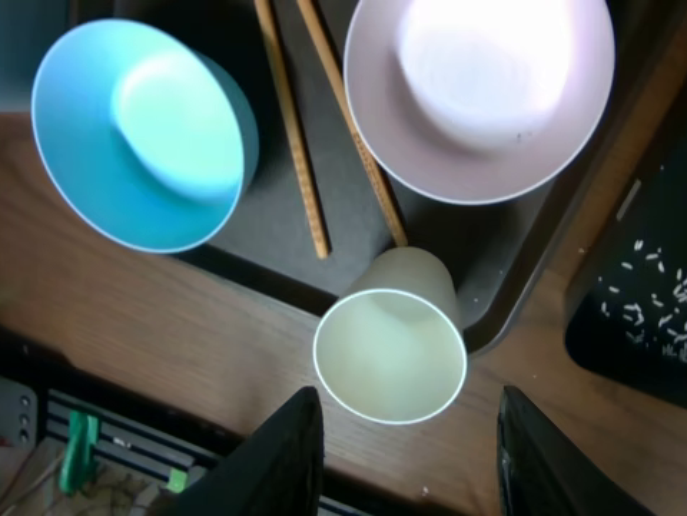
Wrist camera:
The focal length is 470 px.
the cup at pixel (390, 359) offset from the fingertips along pointing direction: 150 mm
remaining stroke from fingertips to the shallow black tray at pixel (488, 241): 189 mm
the shallow black tray at pixel (488, 241) left-right relation to gripper: right
